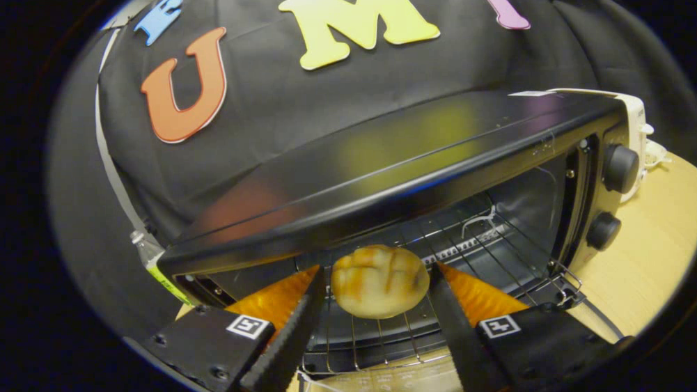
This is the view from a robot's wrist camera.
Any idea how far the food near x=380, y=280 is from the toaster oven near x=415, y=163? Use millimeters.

91

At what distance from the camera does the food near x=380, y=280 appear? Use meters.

0.134

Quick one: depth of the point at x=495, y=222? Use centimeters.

21.7

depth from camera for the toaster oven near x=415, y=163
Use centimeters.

8.5

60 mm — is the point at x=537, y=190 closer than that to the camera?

No.

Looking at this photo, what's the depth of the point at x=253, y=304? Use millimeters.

97

